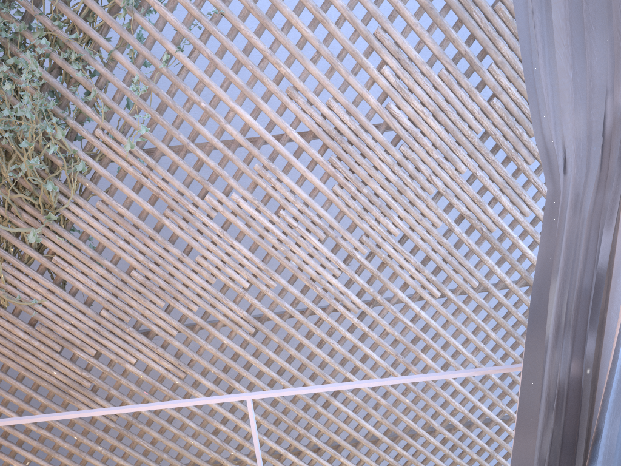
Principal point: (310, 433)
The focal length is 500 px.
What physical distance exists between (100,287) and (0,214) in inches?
19.0

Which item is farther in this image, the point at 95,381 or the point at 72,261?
the point at 95,381

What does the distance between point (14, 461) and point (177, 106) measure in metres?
1.87

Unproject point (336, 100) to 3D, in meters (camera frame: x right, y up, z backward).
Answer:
(0.11, 1.45, -2.17)

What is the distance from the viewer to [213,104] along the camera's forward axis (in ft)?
6.96

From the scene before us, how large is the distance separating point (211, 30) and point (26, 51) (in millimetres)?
747

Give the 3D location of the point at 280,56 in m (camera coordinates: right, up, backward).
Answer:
(-0.18, 2.32, -3.07)

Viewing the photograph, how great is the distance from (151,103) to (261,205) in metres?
1.61

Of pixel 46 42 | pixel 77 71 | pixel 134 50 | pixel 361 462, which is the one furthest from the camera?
pixel 361 462

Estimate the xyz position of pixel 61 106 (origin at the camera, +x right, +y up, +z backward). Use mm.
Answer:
(-1029, 1352, -2062)

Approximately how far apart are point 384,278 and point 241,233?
0.71m

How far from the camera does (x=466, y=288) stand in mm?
2508

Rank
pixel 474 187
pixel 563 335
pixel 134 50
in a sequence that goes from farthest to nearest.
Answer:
pixel 474 187 > pixel 134 50 > pixel 563 335

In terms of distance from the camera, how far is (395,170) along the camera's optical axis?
2.26 meters

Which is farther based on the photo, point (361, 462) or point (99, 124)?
point (361, 462)

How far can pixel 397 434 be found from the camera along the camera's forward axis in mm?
2792

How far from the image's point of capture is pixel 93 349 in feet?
7.91

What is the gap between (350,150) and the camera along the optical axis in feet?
7.21

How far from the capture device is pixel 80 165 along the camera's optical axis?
2.07 m

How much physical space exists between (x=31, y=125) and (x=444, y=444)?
2.44 meters

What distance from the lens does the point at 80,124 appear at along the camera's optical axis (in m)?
2.10

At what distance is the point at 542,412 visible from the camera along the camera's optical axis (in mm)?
847

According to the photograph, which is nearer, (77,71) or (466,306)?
(77,71)
